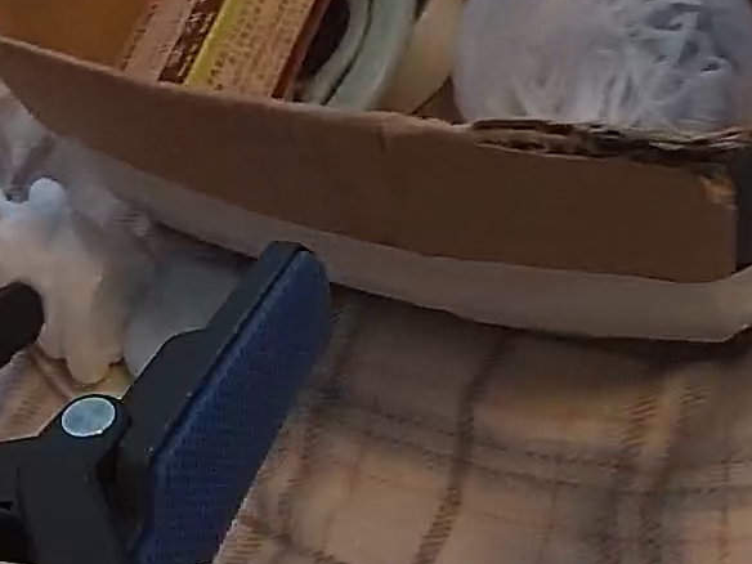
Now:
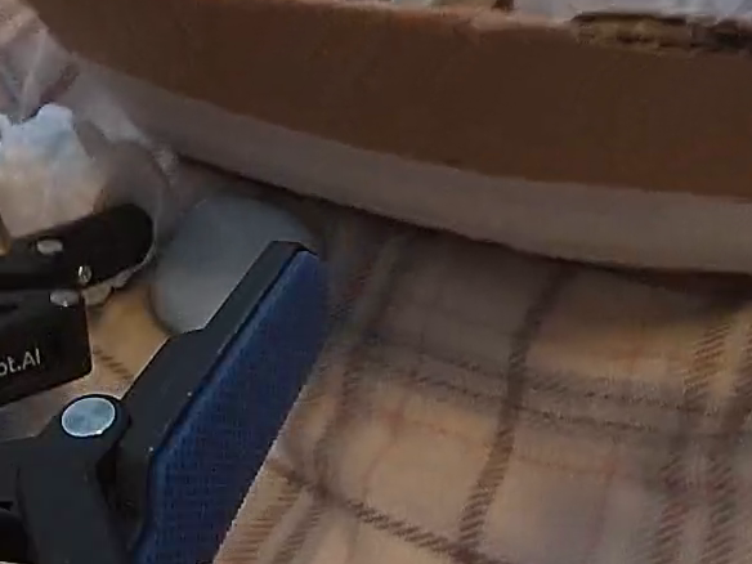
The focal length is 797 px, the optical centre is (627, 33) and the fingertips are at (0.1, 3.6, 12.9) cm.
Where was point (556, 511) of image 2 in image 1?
[499, 561]
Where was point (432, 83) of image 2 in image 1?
[367, 175]
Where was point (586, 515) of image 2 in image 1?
out of view
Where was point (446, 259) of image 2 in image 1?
[398, 323]
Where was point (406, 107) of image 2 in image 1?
[342, 194]
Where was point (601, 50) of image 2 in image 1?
[502, 154]
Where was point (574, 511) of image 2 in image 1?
[516, 562]
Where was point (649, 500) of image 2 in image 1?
[584, 552]
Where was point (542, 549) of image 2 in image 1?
out of view
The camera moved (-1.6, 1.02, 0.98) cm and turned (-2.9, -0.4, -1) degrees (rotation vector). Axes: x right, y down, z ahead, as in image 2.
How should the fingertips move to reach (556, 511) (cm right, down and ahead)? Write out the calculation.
Same point in image 1: (499, 561)
Lens distortion: too large to triangulate
Depth by eye ≈ 15.8 cm
Right of the camera ≈ -1.6 cm
Down from the camera ≈ 10.9 cm
From the fingertips = (right, down, depth) - fingertips = (-1.6, 10.9, 15.8) - (0.1, 3.6, 12.9) = (-1.7, 7.3, 2.9) cm
Is that point where the fingertips would close? no
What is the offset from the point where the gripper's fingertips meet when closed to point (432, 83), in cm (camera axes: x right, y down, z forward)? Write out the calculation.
Same point in image 1: (367, 175)
Lens distortion: too large to triangulate
Depth by eye ≈ 13.5 cm
Right of the camera = (x - centre x) · depth / focal length = (432 - 627) · 13.5 / 797 = -3.3 cm
Down from the camera = (y - centre y) · depth / focal length = (83 - 33) · 13.5 / 797 = 0.8 cm
From the fingertips = (right, down, depth) - fingertips = (-3.3, 0.8, 13.5) - (0.1, 3.6, 12.9) = (-3.4, -2.8, 0.6) cm
Is that point where the fingertips would close? no
